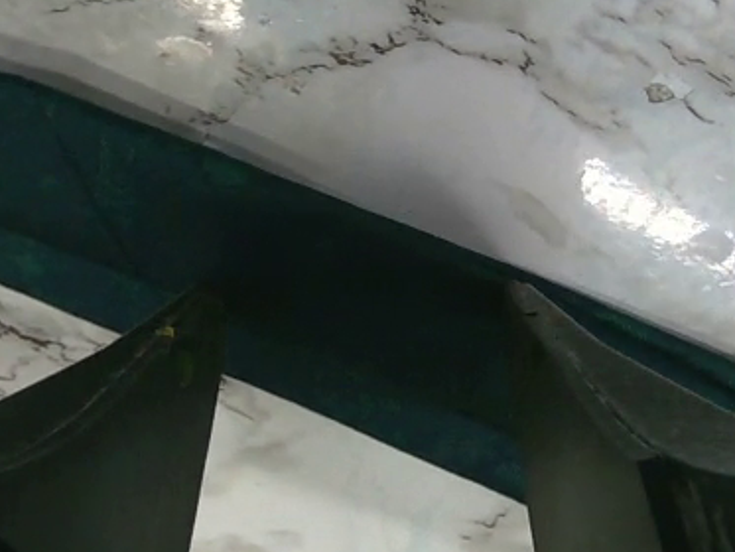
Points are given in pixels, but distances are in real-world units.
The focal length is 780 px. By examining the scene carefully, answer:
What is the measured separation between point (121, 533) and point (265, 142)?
74mm

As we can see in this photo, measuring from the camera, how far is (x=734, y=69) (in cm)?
13.0

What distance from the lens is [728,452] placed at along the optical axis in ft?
0.233

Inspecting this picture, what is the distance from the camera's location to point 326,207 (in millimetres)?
149

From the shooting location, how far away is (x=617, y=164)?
141mm

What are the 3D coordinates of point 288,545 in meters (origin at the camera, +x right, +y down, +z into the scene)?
(-0.020, 0.068, 0.203)

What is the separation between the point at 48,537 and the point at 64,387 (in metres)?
0.025

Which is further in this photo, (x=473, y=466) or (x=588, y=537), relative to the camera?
(x=473, y=466)

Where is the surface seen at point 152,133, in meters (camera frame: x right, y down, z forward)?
(-0.040, -0.027, 0.144)

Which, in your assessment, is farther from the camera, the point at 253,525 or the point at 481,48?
the point at 253,525

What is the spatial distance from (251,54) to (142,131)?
2.6 cm

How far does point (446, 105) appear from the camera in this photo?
0.138 metres

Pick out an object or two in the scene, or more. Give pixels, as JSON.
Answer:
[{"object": "dark teal band", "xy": [54, 200]}]

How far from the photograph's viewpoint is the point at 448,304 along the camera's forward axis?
0.158 m

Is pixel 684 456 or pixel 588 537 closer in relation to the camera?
pixel 684 456

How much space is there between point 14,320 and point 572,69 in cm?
12.8

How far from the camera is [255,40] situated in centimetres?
13.4

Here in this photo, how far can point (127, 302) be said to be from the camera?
0.165 meters
